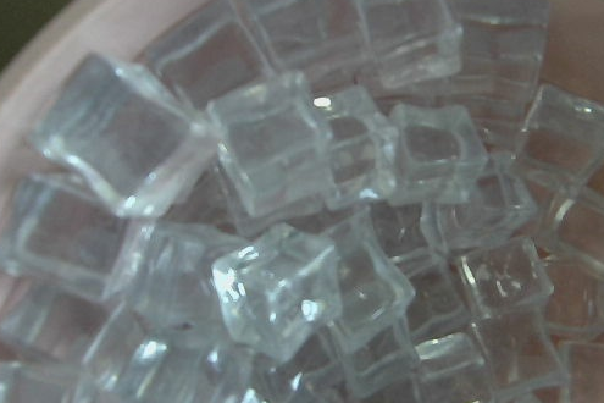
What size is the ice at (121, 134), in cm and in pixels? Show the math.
Real size ≈ 3.3 cm
Edges: (64, 87), (188, 189)
Apparent size = √((188 - 64)² + (189 - 87)²) = 161 px
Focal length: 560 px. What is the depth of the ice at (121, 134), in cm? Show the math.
Distance from the camera = focal length × real size / apparent size = 560 × 3.3 / 161 = 11.5 cm
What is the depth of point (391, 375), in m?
0.164
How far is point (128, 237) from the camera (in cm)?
12.1
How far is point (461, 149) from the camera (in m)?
0.160
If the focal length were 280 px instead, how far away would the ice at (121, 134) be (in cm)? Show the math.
Distance from the camera = focal length × real size / apparent size = 280 × 3.3 / 161 = 5.7 cm
